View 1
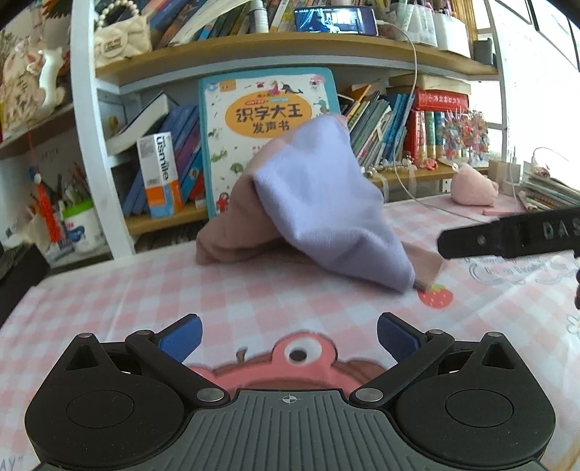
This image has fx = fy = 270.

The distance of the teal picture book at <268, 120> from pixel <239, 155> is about 79 mm.
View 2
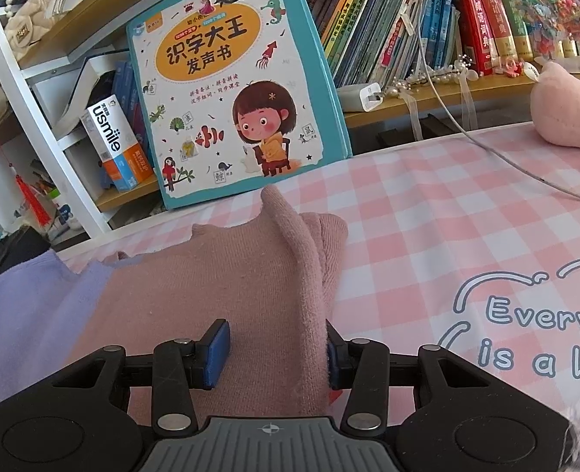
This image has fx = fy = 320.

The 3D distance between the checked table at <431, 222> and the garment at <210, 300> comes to 156 mm.
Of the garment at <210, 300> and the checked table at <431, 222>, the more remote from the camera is the checked table.
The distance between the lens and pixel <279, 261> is 186 mm.
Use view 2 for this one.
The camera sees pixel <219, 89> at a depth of 340 mm.
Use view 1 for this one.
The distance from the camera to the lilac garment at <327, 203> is 317 mm.
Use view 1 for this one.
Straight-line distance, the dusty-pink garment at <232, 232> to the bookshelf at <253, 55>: 372 mm.
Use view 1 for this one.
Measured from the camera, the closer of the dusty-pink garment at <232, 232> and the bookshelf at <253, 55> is the dusty-pink garment.
